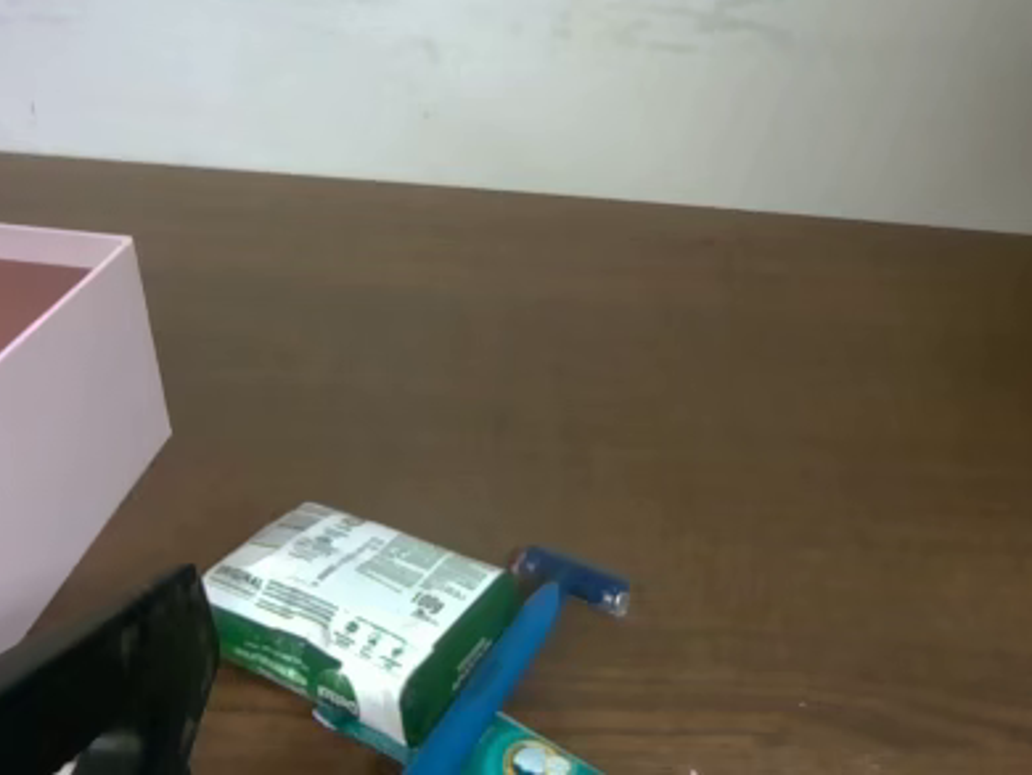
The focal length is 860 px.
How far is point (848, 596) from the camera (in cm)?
32.2
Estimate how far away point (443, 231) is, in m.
0.554
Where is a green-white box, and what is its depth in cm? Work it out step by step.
Position in the image: (361, 614)
Edge pixels: (304, 693), (396, 530)
Span in the image = √((396 − 304)² + (693 − 530)²) = 187 px
Physical span ≈ 5.4 cm
Depth = focal length × physical span / span in the image = 860 × 5.4 / 187 = 24.8 cm
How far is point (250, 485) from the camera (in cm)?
33.8
